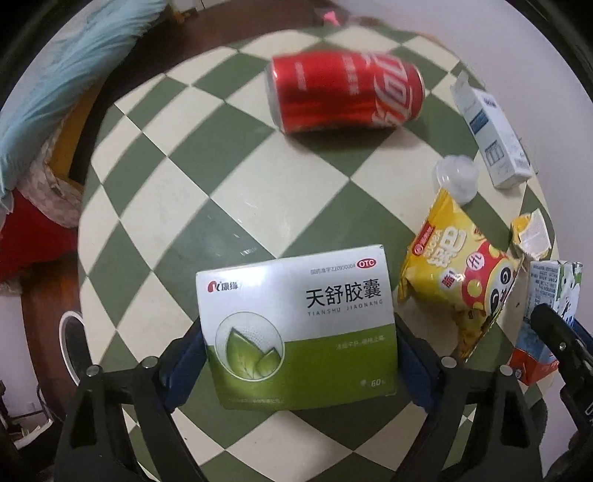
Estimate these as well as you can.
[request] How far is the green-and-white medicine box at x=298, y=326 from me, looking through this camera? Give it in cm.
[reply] 9.0 cm
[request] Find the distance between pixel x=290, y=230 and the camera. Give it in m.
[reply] 0.158 m
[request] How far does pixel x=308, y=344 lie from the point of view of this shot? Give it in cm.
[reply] 8.9 cm
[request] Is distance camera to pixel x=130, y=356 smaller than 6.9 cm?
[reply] no
